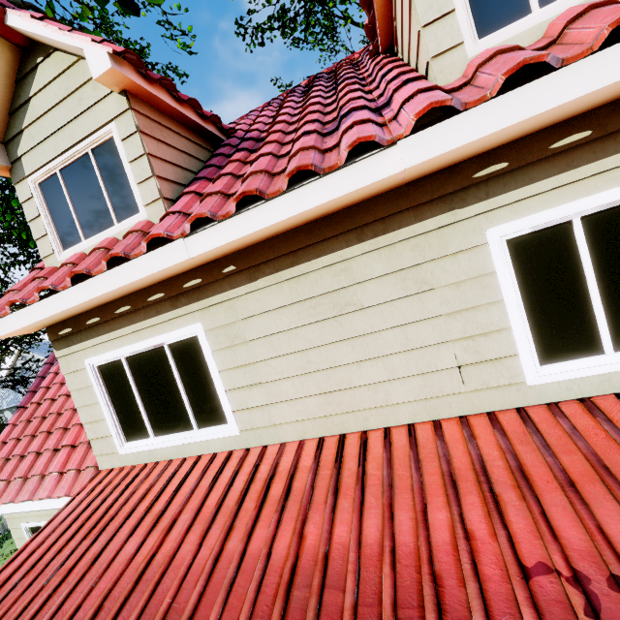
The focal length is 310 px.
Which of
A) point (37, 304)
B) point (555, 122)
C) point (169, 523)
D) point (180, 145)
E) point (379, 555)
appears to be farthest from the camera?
point (180, 145)

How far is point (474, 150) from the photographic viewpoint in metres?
2.37

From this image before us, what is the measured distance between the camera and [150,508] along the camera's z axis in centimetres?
331

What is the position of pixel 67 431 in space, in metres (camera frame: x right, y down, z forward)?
(-5.12, 2.56, 6.54)

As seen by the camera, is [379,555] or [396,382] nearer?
[379,555]

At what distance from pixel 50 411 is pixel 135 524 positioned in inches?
224

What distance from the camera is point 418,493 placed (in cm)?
234

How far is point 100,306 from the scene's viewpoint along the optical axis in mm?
3982

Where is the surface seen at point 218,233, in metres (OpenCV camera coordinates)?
(-0.82, -0.68, 2.79)

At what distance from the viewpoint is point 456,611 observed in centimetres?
167

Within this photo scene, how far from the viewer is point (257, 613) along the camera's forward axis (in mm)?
2014

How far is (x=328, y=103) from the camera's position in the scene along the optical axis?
3938 millimetres

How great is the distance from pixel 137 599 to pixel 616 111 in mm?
5136

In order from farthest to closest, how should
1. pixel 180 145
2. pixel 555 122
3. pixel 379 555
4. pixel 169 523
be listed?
pixel 180 145
pixel 169 523
pixel 555 122
pixel 379 555

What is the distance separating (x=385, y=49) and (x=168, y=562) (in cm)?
613

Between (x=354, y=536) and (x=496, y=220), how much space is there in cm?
269

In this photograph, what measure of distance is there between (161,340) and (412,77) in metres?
3.77

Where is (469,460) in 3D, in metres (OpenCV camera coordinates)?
(1.26, 1.19, 2.45)

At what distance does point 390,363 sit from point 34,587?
3.97 meters

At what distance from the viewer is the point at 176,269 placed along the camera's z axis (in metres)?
3.26

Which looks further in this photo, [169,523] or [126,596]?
[169,523]

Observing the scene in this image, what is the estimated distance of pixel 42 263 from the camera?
14.8 feet

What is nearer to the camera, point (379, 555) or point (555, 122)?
point (379, 555)
